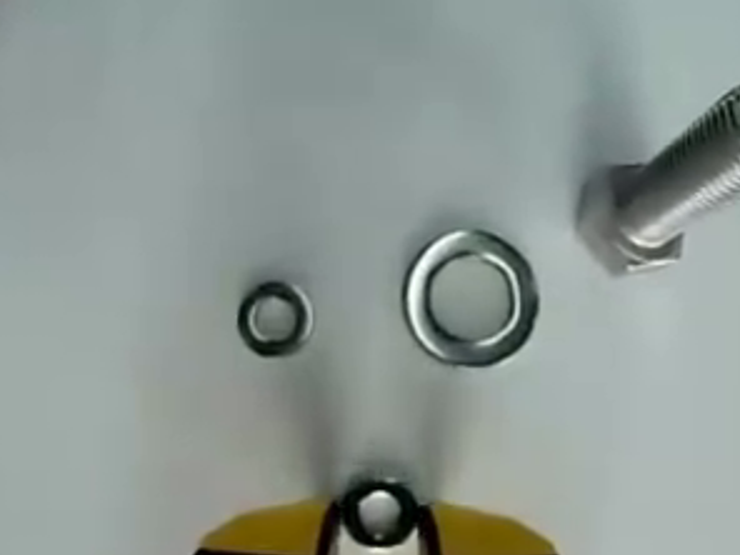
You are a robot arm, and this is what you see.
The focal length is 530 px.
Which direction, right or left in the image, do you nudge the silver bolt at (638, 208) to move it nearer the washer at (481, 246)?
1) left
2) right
1
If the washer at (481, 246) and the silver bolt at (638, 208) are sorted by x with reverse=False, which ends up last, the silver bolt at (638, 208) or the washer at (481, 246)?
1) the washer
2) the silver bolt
2
